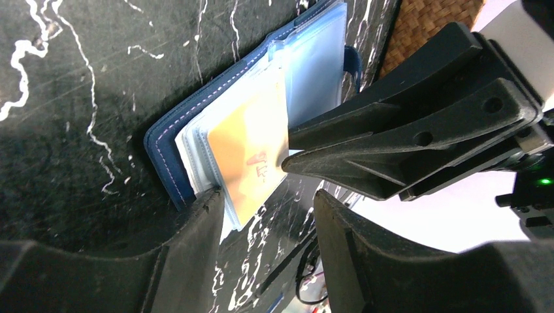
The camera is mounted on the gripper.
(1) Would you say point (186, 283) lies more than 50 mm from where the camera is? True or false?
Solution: true
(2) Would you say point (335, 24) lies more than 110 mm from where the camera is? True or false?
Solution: true
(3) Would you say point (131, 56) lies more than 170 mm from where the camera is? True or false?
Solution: false
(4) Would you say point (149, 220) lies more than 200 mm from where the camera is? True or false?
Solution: false
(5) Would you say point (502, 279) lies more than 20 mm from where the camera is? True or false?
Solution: true
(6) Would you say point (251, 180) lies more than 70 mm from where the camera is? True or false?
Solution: true
